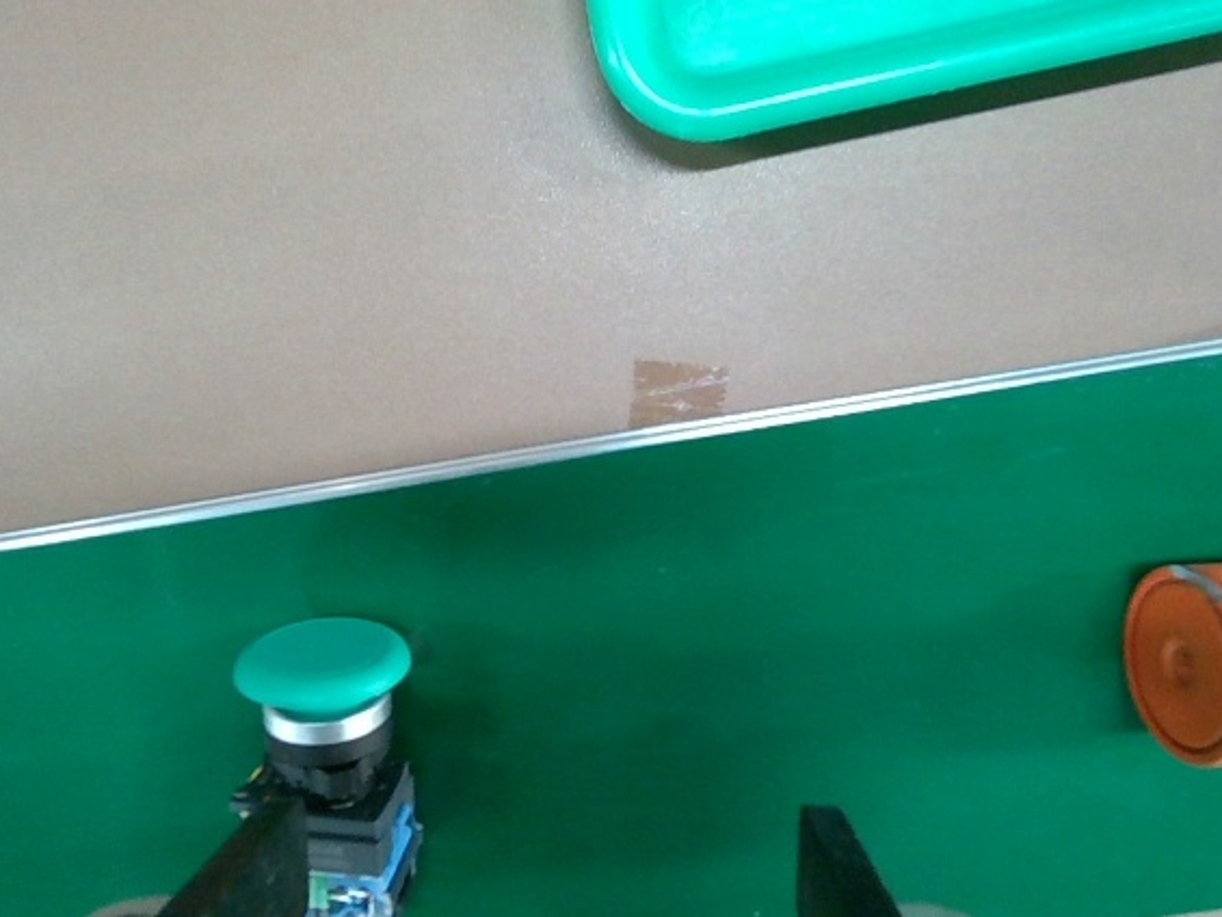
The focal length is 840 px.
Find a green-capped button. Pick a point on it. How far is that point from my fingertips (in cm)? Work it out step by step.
Where the fingertips would meet: pixel (560, 827), depth ≈ 16.4 cm
Green-capped button: pixel (314, 669), depth ≈ 19.0 cm
Forward = object depth - fingertip depth = 19.0 - 16.4 = 2.6 cm
Right of the fingertips ≈ -5.7 cm
Down from the fingertips ≈ -2.6 cm
Straight-line distance = √(forward² + right² + down²) = √(2.6² + (-5.7)² + (-2.6)²) = 6.8 cm
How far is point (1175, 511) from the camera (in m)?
0.20
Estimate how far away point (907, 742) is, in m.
0.21
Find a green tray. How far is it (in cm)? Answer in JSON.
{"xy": [708, 70], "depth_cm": 24.0}
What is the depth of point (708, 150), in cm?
24.8
